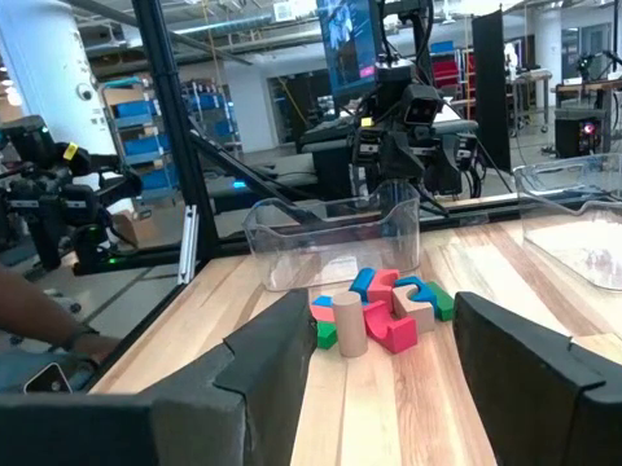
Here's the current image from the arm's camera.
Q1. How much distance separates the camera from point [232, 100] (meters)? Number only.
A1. 4.133

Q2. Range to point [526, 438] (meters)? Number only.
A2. 0.067

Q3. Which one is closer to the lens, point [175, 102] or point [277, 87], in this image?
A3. point [175, 102]

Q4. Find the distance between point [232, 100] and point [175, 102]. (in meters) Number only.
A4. 3.633

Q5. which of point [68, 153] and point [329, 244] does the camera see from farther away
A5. point [68, 153]

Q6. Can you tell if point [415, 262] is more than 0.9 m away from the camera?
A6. No.

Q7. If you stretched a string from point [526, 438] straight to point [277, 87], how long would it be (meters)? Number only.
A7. 4.216

